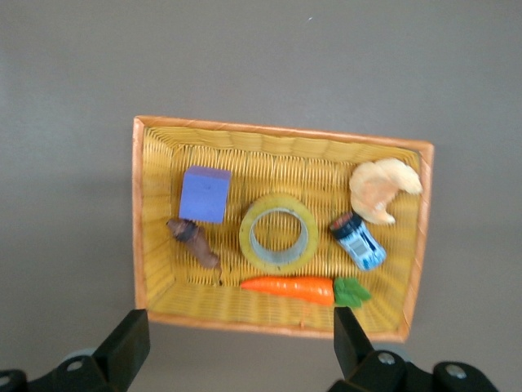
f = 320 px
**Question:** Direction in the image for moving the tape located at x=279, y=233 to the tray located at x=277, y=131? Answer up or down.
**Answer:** up

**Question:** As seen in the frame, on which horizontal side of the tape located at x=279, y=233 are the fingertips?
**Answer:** left

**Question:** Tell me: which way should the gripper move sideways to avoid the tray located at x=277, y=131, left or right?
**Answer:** left

